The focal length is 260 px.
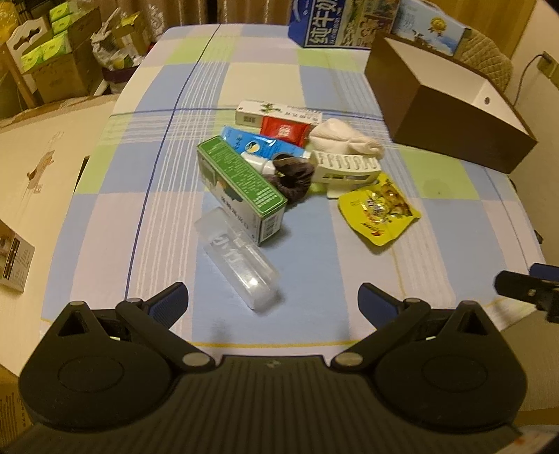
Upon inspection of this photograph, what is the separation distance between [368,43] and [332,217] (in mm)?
594

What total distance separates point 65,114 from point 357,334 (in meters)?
1.236

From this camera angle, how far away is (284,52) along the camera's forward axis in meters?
0.515

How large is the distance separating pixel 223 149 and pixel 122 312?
21.1 cm

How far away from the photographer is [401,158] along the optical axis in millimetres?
368

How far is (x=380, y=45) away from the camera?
0.394m

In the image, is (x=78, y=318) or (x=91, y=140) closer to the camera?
(x=78, y=318)

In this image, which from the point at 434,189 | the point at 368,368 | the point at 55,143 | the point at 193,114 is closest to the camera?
the point at 368,368

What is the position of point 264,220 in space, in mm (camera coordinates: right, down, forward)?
(-8, -1, 230)

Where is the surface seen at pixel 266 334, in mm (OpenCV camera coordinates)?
(-7, 103, 223)

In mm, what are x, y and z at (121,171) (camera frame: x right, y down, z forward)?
(-206, -68, 306)

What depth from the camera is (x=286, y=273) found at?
25.6cm

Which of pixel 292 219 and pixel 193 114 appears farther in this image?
pixel 193 114

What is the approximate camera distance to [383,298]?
107 millimetres

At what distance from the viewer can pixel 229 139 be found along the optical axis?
33.6 centimetres

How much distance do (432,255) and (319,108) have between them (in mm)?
292

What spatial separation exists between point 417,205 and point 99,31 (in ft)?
4.335

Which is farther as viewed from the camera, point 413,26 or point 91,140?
point 91,140

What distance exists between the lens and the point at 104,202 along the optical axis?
27.9cm

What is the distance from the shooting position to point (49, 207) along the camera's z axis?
55.6cm

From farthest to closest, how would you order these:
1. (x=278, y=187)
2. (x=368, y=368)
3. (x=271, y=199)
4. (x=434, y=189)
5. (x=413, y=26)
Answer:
(x=413, y=26), (x=434, y=189), (x=278, y=187), (x=271, y=199), (x=368, y=368)

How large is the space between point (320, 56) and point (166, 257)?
557 millimetres

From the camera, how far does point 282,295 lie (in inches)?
9.61
